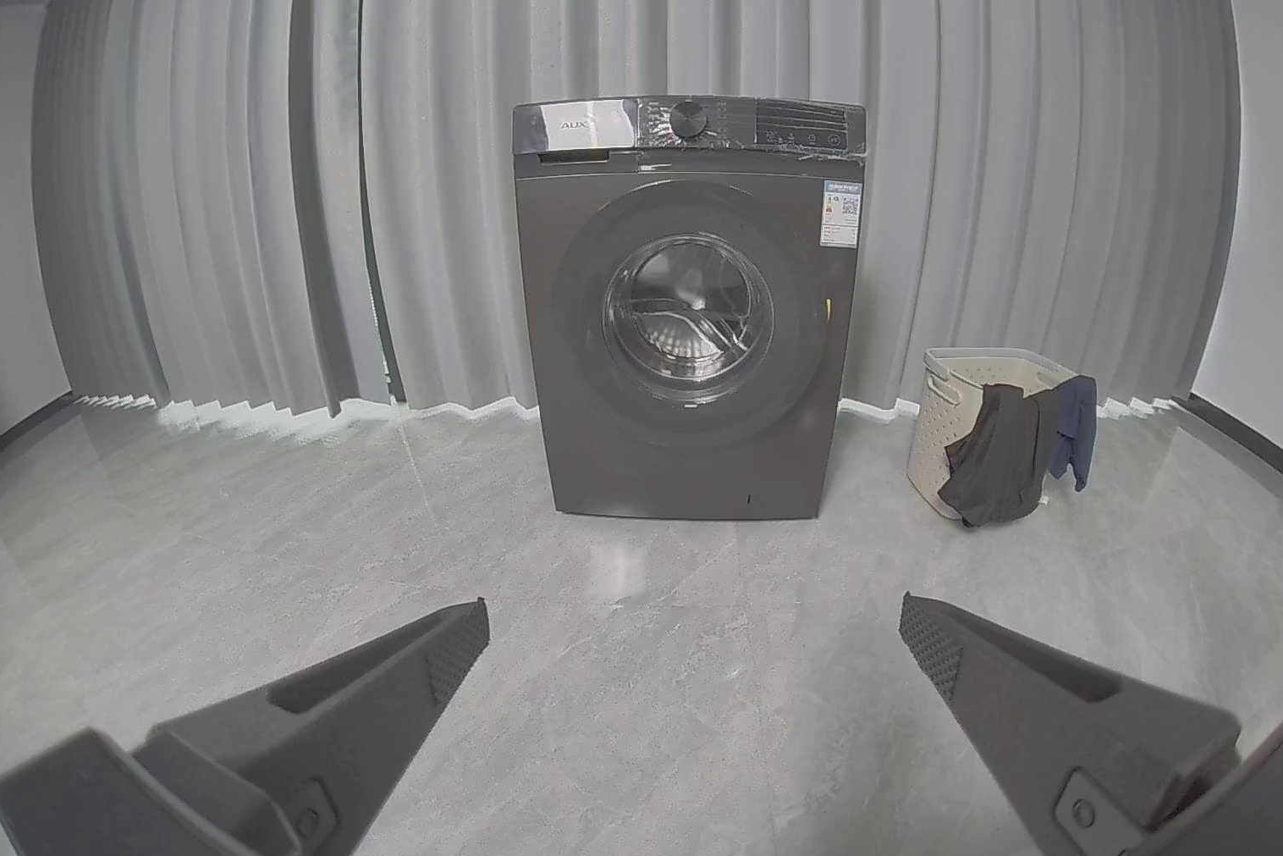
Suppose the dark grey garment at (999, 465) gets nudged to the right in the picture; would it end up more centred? no
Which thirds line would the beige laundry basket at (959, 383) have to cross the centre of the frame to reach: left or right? left
